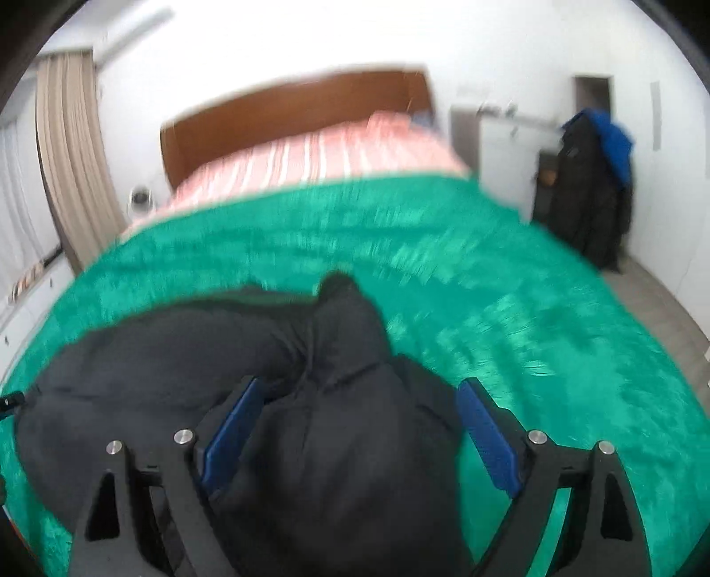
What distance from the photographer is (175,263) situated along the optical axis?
561mm

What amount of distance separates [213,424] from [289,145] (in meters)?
1.583

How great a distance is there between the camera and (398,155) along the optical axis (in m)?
1.169

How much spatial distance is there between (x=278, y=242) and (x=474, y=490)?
0.539m

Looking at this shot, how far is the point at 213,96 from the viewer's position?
4.025 ft

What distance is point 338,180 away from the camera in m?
0.957

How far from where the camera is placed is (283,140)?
1.410 metres

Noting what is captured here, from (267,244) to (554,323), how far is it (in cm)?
53.6

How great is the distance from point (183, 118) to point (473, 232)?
1.982 metres

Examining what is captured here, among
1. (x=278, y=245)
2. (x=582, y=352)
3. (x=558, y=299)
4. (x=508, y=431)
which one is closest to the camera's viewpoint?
(x=508, y=431)

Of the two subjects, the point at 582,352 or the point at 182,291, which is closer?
the point at 582,352

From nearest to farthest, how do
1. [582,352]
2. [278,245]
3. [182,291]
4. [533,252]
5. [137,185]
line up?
[582,352], [533,252], [182,291], [278,245], [137,185]

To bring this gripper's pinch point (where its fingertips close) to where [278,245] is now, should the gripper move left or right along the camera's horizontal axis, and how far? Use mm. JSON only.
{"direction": "left", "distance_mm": 164}

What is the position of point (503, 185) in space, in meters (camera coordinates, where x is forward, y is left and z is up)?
(1.299, -0.836, 0.669)

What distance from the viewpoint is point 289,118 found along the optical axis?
1.343 m

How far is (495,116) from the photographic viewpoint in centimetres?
110.4

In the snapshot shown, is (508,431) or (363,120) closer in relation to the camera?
(508,431)

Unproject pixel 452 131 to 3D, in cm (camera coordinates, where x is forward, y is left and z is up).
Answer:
(145.6, -62.2, 111.7)

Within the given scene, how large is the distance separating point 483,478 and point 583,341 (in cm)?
19.0

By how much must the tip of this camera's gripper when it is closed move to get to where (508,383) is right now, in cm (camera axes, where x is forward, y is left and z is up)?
(9.0, -13.9, -4.0)

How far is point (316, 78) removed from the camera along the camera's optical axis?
48.02 inches

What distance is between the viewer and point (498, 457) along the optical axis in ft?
0.214

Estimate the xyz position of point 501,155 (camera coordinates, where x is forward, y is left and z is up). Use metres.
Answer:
(1.188, -0.786, 0.804)

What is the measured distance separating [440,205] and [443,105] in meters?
1.335

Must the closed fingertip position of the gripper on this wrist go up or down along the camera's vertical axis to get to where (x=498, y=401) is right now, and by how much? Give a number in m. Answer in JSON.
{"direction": "down", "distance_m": 0.052}

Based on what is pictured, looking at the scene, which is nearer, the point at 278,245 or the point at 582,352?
the point at 582,352

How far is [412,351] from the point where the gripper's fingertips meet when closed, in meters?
0.160
